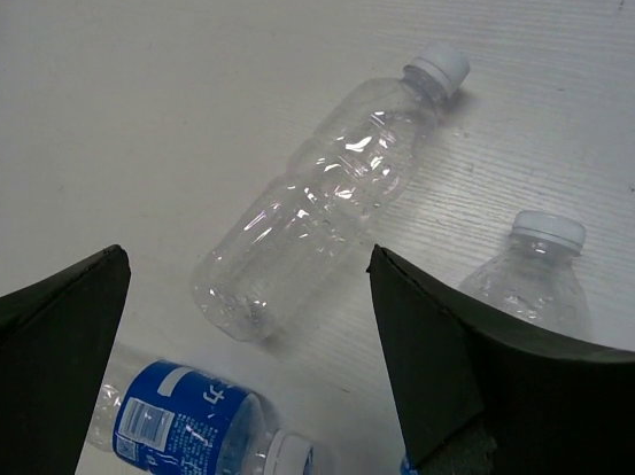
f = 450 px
Prompt: To bring the white-capped bottle seen at (531,269) and the gripper together by moving only the gripper, which way should it go in the camera view: left or right?
Response: Right.

Prompt: To approach the white-capped bottle seen at (531,269) from its side facing away from the gripper, should you come in from the left or right, in the camera's view?
Response: Right.

Prompt: A graduated filter darkens the photo progressively toward its top edge. Which of the white-capped bottle seen at (531,269) or the blue-labelled bottle seen at (187,423) gets darkened more?
Response: The white-capped bottle.

Prompt: Would turning the camera to the left make the blue-labelled bottle seen at (187,423) drift toward the edge of the frame?
Response: No.

